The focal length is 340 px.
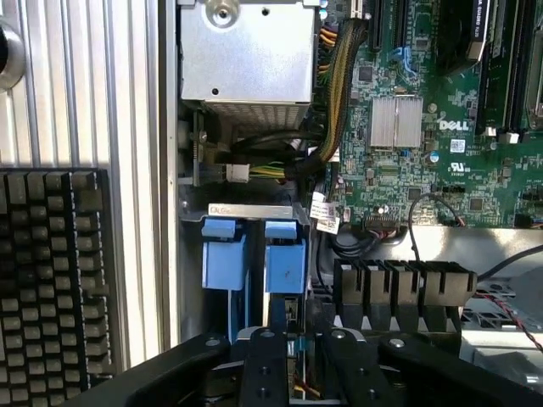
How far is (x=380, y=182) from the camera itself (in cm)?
31.0

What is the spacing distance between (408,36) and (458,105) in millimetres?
77

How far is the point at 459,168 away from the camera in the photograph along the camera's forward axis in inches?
12.05

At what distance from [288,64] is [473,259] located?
28.4 cm

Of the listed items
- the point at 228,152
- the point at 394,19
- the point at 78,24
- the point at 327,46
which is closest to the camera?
the point at 228,152

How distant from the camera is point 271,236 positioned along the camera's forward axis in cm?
17.4

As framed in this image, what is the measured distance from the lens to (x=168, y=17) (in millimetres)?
152

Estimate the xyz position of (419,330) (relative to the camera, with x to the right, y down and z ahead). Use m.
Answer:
(0.109, 0.090, 0.242)

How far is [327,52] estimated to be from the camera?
0.269 meters

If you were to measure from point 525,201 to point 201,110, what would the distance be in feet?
1.002

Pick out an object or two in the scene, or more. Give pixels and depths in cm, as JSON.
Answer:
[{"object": "keyboard", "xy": [51, 280], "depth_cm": 32.0}, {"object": "metal cage", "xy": [246, 50], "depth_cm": 15.7}, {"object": "disk", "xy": [285, 259], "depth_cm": 18.0}, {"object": "motherboard", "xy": [424, 144], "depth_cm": 30.4}]

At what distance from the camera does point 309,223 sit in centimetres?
18.2

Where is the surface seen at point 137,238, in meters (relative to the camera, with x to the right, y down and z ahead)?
(-0.139, 0.033, 0.348)

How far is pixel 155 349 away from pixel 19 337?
0.433 ft

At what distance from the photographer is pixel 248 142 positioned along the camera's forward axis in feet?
0.766

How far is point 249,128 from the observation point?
248 millimetres

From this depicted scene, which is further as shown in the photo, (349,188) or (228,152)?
(349,188)

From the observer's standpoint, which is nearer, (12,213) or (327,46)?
(327,46)
